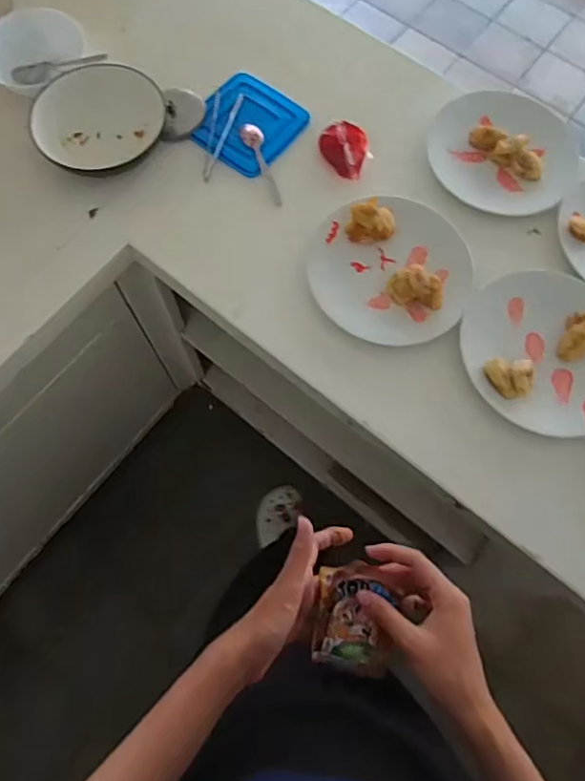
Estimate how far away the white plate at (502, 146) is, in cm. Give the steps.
Edge pixels: (426, 153), (578, 153)
Physical size ≈ 20.6 cm
Size in pixels = 578 − 426 = 152 px
Focal length ≈ 570 px
Distance = focal length × physical size / size in pixels = 570 × 20.6 / 152 = 77.2 cm
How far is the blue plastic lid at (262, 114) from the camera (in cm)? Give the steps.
Edge pixels: (206, 99), (285, 151)
Physical size ≈ 13.2 cm
Size in pixels = √((285 − 206)² + (151 − 99)²) = 95 px
Distance = focal length × physical size / size in pixels = 570 × 13.2 / 95 = 79.2 cm
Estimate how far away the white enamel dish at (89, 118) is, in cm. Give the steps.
Edge pixels: (29, 118), (166, 118)
Physical size ≈ 18.4 cm
Size in pixels = 166 − 29 = 137 px
Distance = focal length × physical size / size in pixels = 570 × 18.4 / 137 = 76.6 cm
